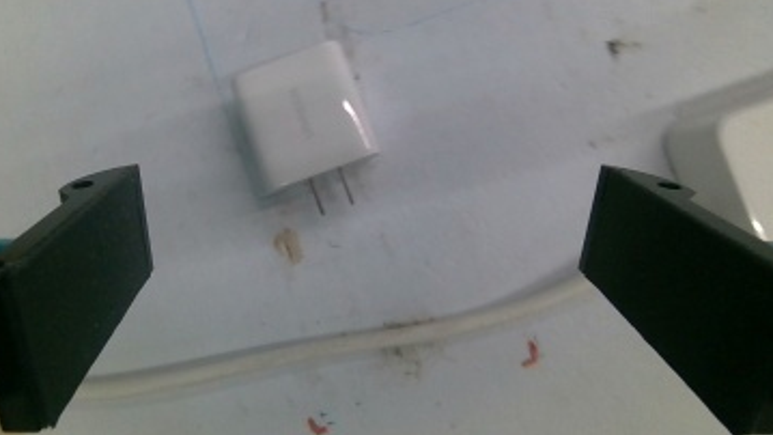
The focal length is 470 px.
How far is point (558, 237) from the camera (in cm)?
19.9
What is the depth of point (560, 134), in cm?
20.0
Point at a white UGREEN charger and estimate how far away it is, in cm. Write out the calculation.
Location: (298, 97)
Edge pixels: (253, 150), (365, 113)
Size in pixels = √((365 - 253)² + (150 - 113)²) = 118 px
True size ≈ 4.6 cm
Depth = focal length · true size / size in pixels = 470 · 4.6 / 118 = 18.3 cm
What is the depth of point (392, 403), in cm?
20.1
